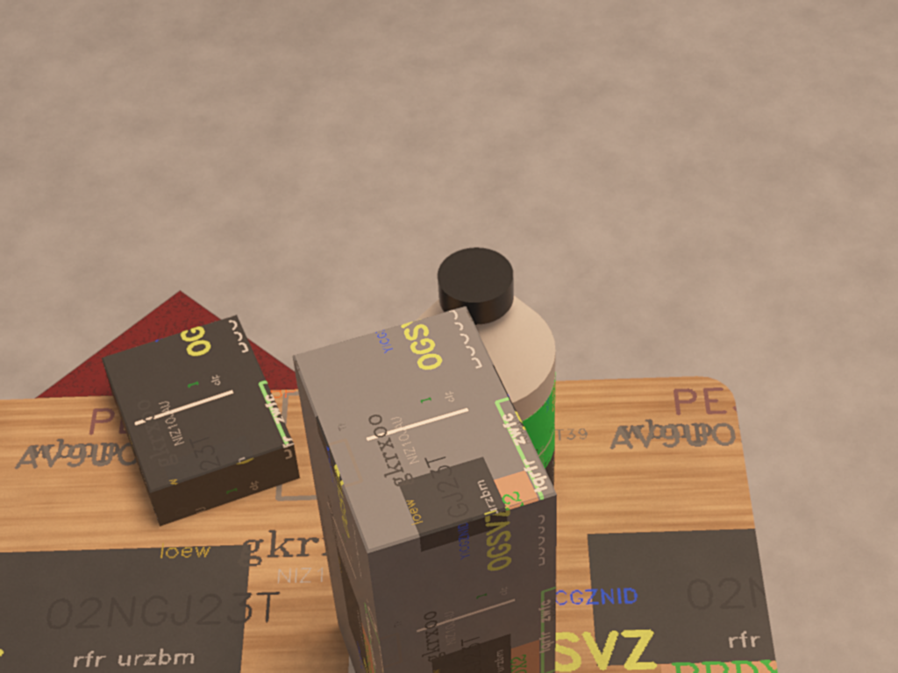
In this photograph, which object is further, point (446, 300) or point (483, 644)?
point (446, 300)

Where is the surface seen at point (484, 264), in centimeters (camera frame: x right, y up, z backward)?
(1.4, 2.9, -66.8)

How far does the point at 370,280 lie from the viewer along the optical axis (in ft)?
6.12

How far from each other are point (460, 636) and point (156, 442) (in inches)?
8.91

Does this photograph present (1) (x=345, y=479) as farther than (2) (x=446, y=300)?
No

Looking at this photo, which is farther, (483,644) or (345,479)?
(483,644)

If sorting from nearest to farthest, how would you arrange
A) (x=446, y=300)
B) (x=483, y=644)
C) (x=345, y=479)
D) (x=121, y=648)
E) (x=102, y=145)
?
(x=345, y=479)
(x=483, y=644)
(x=446, y=300)
(x=121, y=648)
(x=102, y=145)

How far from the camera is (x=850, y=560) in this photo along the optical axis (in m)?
1.60

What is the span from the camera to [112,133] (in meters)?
2.05

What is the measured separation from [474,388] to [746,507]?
226 millimetres

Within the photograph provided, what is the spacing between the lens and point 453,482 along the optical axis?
0.56 m

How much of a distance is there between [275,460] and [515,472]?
0.23 metres

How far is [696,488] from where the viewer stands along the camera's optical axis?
773 mm

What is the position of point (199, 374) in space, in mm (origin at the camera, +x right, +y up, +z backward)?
(-117, -18, -795)

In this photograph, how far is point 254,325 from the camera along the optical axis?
1829 mm

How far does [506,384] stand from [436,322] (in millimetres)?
78

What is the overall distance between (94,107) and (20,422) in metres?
1.33

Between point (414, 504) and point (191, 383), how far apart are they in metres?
0.26

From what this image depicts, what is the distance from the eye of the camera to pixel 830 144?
6.501ft

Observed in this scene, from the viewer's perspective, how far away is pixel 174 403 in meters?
0.78

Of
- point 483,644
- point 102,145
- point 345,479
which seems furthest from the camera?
point 102,145

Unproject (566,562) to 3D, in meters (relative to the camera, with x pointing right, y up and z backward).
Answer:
(0.052, -0.100, -0.750)

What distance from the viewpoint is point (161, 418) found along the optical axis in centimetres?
77.9
